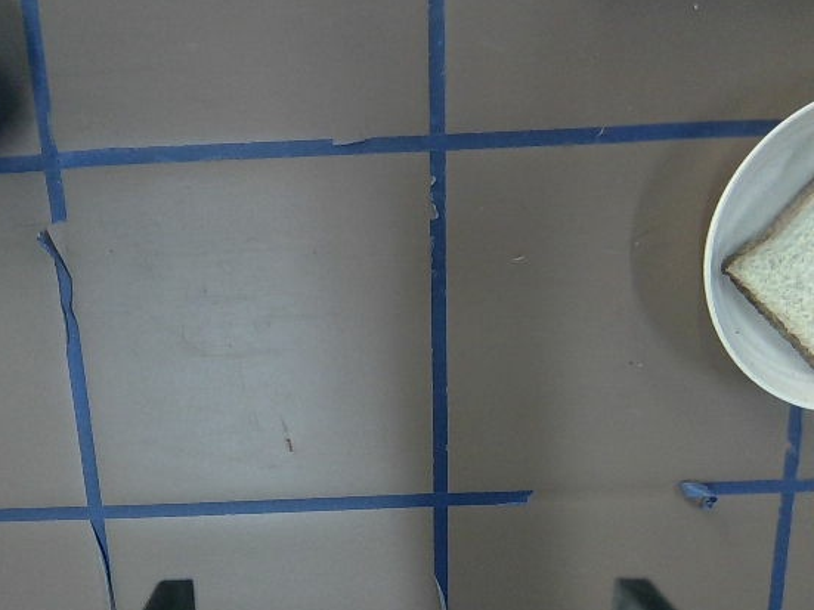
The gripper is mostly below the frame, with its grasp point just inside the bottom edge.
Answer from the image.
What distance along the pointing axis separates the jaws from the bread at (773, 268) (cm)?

27.1 cm.

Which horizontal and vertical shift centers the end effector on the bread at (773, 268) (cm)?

Right: 24.8 cm / up: 7.9 cm.

